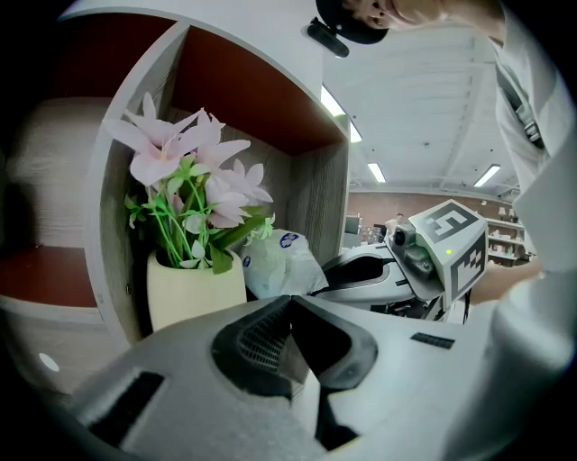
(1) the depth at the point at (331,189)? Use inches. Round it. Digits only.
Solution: 8
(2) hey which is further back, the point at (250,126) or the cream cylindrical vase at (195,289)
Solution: point at (250,126)
